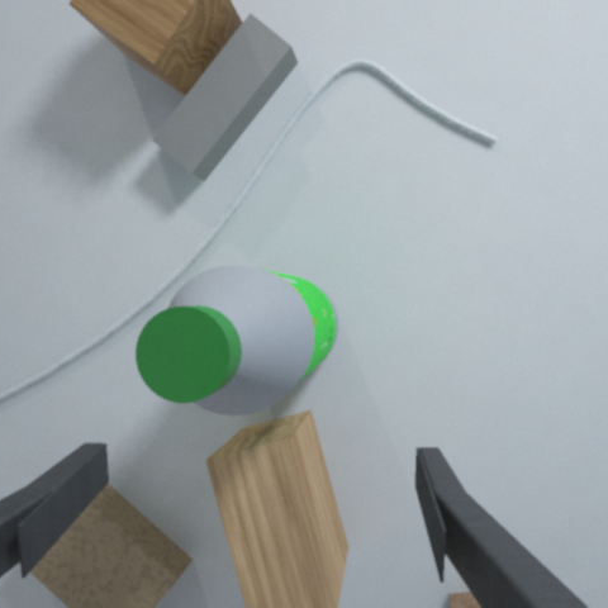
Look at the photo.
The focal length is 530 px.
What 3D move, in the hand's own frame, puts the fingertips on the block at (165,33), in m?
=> left by 0.074 metres, up by 0.158 metres, forward by 0.177 metres
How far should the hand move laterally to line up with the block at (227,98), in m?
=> left by 0.048 metres
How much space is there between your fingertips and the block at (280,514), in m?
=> approximately 0.152 metres
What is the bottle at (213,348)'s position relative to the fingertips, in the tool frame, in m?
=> left by 0.019 metres, up by 0.021 metres, forward by 0.033 metres
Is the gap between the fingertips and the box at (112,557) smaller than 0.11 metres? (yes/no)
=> no
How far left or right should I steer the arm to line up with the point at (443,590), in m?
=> right by 0.083 metres
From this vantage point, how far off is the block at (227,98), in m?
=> approximately 0.316 metres
